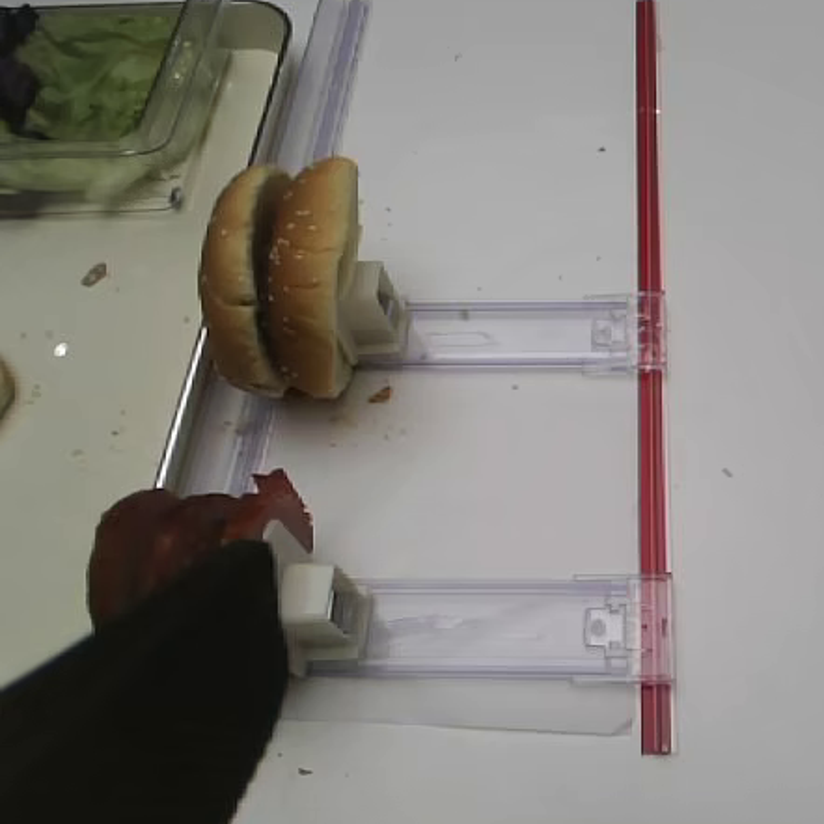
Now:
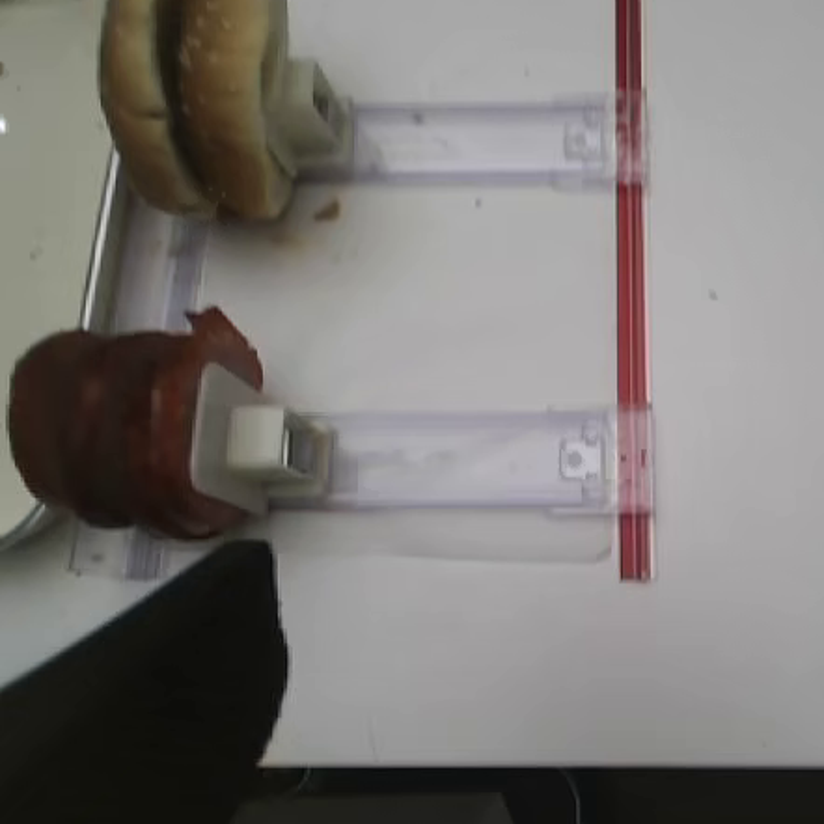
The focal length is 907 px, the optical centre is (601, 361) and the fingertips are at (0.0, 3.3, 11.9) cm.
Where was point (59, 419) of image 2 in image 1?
[134, 565]
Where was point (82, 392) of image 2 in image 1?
[156, 544]
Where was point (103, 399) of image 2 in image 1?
[172, 552]
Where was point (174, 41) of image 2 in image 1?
[266, 242]
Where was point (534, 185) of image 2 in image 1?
[564, 372]
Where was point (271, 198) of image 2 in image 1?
[334, 379]
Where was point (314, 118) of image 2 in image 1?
[376, 311]
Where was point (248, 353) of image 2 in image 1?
[304, 515]
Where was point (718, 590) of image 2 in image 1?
[739, 765]
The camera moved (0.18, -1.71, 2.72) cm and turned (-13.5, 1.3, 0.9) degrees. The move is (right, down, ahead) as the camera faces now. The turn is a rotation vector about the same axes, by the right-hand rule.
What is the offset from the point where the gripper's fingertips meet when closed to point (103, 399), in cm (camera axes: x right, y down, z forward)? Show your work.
In image 1: (172, 552)
Lens distortion: small
With the camera's turn undone = (172, 552) rotated by (13.5, -1.3, -0.9) degrees = (158, 343)
Shift in y = 343 - 399 = -56 px
Pixels from centre = 343 - 361 = -18 px
Depth = (focal length * move down - pixels from centre * move ahead) / shift = (907 * (-1.71) - (-18) * 2.72) / (-56) = (-1550.97 - (-48.96)) / (-56) = -1502.01 / (-56) = 26.8 cm
Right of the camera = (x - centre x) * depth / focal length = (103 - 601) * 26.8 / 907 = -14.7 cm
Down from the camera = (y - centre y) * depth / focal length = (399 - 361) * 26.8 / 907 = 1.1 cm
Offset = (right, down, depth) - fingertips = (-14.7, 1.1, 26.8) - (0.0, 3.3, 11.9) = (-14.7, -2.2, 14.9) cm
Between the fingers? no
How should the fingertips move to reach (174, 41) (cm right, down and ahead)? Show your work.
In image 1: (266, 242)
Lens distortion: small
With the camera's turn undone = (266, 242) rotated by (13.5, -1.3, -0.9) degrees = (217, 17)
Shift in x = 217 - 174 = 43 px
Pixels from centre = 217 - 601 = -384 px
Depth = (focal length * move right - pixels from centre * move ahead) / shift = (907 * 0.18 - (-384) * 2.72) / 43 = (163.26 - (-1044.48)) / 43 = 1207.74 / 43 = 28.1 cm
Right of the camera ≈ -13.1 cm
Down from the camera ≈ -9.8 cm
Offset = (right, down, depth) - fingertips = (-13.1, -9.8, 28.1) - (0.0, 3.3, 11.9) = (-13.1, -13.1, 16.2) cm
Between the fingers? no
